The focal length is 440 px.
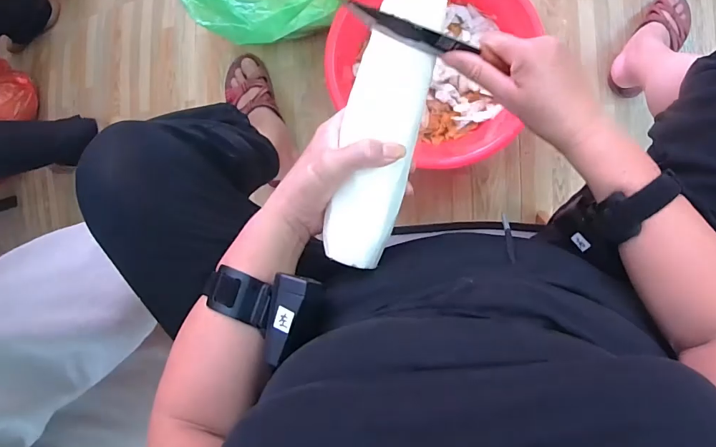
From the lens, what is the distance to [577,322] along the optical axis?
245mm

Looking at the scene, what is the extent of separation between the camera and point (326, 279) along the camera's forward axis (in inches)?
13.93

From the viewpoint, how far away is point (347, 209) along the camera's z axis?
0.33 meters

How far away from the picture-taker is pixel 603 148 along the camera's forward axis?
0.28 metres

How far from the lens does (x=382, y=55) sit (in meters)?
0.34

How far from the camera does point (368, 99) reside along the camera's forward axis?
34.1 centimetres

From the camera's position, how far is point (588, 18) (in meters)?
0.63

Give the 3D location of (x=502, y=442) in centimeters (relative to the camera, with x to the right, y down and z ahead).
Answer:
(5.5, 9.4, 16.2)

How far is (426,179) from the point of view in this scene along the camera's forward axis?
0.73 metres

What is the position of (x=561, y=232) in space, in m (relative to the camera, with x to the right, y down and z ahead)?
(0.174, 0.009, 0.351)

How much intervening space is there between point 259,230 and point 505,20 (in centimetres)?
53.1

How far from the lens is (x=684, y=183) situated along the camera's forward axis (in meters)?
0.28

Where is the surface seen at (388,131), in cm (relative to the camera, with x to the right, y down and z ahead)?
(2.3, -7.1, 34.0)
